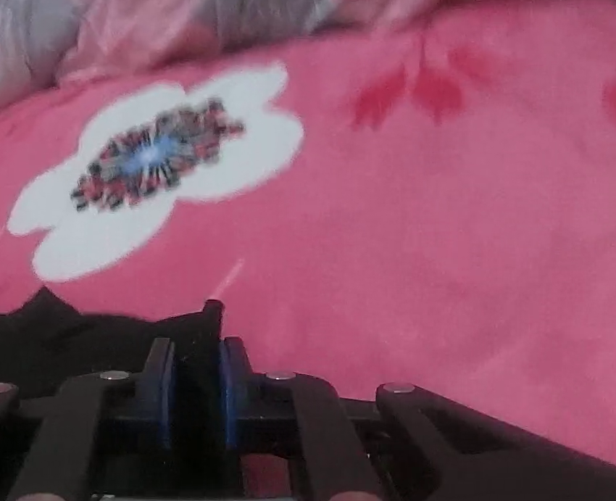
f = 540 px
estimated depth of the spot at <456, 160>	26.7 cm
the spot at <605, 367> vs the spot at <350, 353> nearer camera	The spot at <605, 367>
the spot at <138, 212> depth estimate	30.9 cm
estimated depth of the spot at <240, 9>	44.3 cm
